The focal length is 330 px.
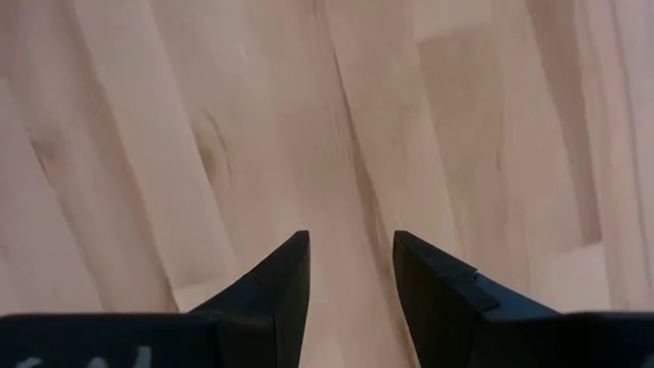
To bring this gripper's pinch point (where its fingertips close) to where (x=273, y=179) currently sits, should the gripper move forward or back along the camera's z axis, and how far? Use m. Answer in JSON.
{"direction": "forward", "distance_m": 0.097}

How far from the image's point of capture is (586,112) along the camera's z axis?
207mm

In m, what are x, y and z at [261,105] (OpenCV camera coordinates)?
(-0.038, -0.048, 0.199)

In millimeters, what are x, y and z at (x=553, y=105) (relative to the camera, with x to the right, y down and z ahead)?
(145, -51, 206)

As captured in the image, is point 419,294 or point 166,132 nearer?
point 419,294

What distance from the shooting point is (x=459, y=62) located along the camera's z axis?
0.200 meters

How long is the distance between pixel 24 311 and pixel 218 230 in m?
0.138

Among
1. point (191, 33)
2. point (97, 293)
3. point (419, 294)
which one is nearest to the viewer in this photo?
point (419, 294)

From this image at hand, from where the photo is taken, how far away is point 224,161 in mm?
203

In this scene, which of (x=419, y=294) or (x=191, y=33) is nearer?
(x=419, y=294)

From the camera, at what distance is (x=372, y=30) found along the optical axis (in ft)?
0.640

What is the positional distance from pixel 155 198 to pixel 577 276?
28.6 cm

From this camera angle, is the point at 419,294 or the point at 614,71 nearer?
the point at 419,294

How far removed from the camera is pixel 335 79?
0.198m

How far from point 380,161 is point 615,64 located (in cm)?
15.8

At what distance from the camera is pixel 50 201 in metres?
0.202

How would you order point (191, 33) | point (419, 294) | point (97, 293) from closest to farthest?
point (419, 294), point (191, 33), point (97, 293)

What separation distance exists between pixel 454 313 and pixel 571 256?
212 millimetres

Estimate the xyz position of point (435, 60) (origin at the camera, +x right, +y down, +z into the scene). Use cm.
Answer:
(6.8, -7.6, 19.9)

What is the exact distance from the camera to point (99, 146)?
19.8 cm

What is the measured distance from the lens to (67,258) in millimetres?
208

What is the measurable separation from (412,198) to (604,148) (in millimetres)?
130

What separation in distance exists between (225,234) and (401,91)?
0.465 feet

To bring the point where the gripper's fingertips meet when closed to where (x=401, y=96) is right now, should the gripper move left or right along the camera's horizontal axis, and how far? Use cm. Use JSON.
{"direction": "right", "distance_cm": 3.7}

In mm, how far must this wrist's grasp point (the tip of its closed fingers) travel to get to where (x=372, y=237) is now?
109

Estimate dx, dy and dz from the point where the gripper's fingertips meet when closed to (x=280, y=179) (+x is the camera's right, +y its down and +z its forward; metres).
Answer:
(-0.038, -0.023, 0.097)

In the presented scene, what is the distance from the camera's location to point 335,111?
202 millimetres
